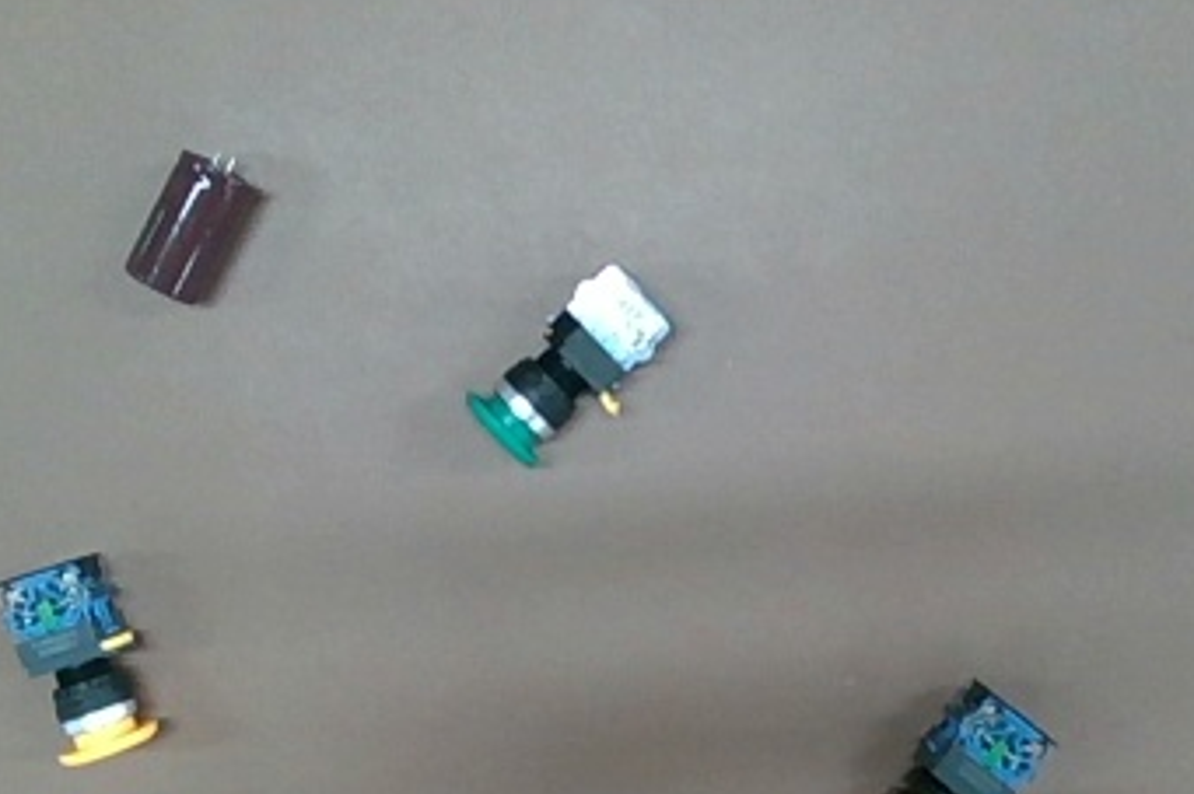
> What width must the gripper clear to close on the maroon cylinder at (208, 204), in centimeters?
Approx. 3.2 centimeters
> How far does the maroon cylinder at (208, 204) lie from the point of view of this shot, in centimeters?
Approx. 49.8 centimeters
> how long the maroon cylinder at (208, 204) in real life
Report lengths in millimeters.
Approx. 54 millimeters
